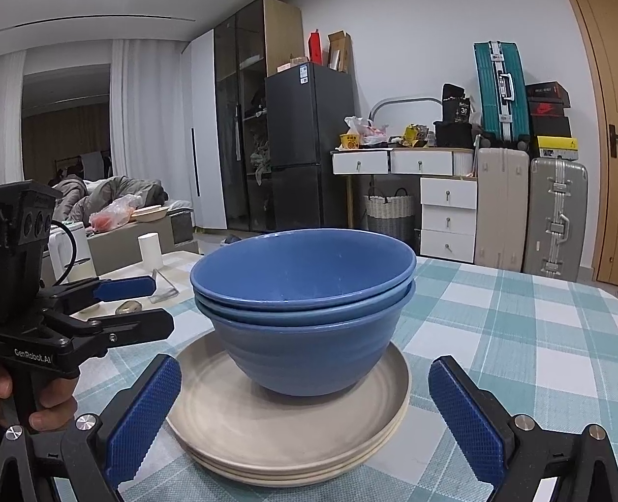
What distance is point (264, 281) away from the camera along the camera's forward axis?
12.02 inches

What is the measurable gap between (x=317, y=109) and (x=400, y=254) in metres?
2.235

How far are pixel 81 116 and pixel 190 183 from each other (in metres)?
2.602

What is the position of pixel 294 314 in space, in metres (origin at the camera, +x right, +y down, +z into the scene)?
(-0.008, 0.035, 0.163)

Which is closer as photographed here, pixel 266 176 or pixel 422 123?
pixel 422 123

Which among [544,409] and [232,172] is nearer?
[544,409]

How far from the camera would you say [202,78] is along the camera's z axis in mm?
2989

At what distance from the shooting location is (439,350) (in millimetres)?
314

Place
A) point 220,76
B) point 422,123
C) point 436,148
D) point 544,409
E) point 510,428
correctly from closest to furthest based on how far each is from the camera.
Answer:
point 510,428
point 544,409
point 436,148
point 422,123
point 220,76

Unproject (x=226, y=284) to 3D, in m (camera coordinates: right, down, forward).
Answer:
(-0.075, 0.029, 0.264)

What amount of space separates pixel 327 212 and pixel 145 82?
9.317 ft

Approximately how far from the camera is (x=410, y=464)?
173mm

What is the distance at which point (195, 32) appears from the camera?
2.845 metres

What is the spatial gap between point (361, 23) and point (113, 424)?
311.7 centimetres

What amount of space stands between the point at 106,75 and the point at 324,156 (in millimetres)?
3300

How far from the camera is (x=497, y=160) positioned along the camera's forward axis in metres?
1.460

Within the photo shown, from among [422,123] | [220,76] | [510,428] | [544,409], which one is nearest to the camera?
[510,428]

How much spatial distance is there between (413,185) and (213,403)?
84.99 inches

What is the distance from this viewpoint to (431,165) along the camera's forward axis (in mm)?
1760

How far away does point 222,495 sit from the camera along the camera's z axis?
0.153 metres

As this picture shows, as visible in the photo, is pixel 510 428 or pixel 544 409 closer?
pixel 510 428

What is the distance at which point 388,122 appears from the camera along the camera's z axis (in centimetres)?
234.9

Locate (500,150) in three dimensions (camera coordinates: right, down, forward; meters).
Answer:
(1.114, -0.607, 1.433)
